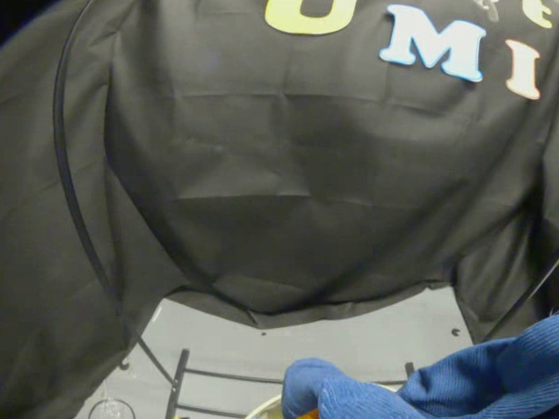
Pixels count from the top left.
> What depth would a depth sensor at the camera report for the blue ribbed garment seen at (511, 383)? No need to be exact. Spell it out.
one hundred millimetres
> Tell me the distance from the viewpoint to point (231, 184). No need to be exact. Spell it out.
one thousand five millimetres
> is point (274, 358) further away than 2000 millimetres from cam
no
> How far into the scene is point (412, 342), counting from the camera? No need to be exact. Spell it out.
one thousand one hundred five millimetres
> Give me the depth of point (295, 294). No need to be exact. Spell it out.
one thousand one hundred ninety-seven millimetres
